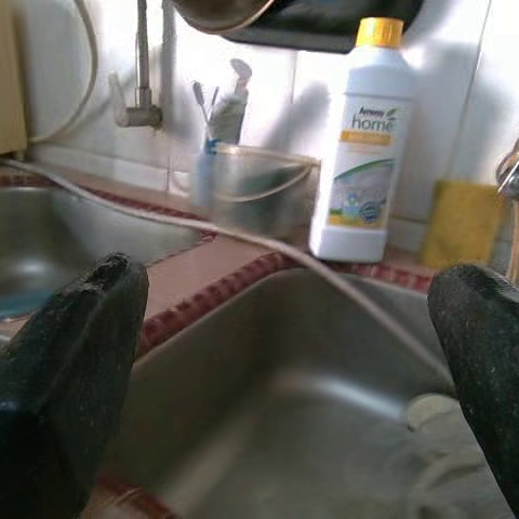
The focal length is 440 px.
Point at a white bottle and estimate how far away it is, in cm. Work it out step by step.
Location: (364, 140)
Edges: (333, 133), (401, 147)
Span in the image = √((401 − 333)² + (147 − 133)²) = 69 px
True span ≈ 6.5 cm
Depth = focal length × true span / span in the image = 440 × 6.5 / 69 = 41.4 cm
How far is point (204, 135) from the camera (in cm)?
51.8
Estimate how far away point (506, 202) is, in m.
0.417
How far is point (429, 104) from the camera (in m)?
0.452
